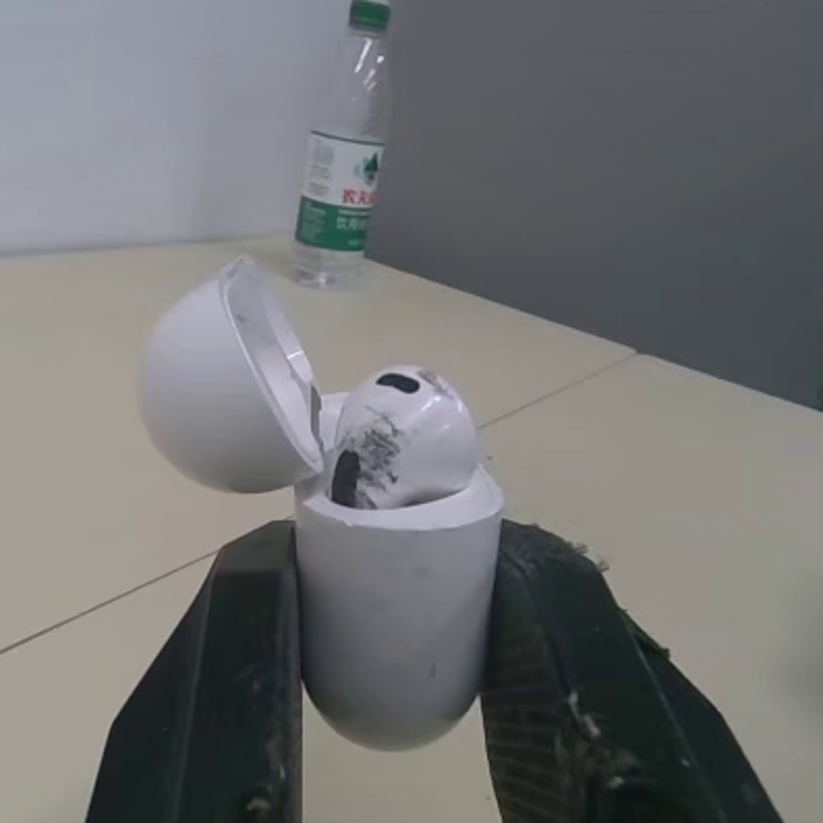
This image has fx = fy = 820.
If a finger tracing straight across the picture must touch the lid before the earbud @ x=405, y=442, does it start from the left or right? Left
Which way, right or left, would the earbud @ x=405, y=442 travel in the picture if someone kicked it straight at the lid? Left
